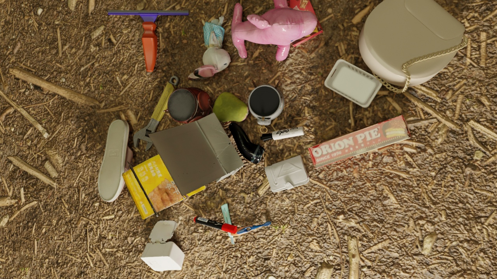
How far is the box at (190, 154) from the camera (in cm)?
90.8
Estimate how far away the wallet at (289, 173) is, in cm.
101.1
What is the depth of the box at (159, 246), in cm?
114.0
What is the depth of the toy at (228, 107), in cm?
103.8
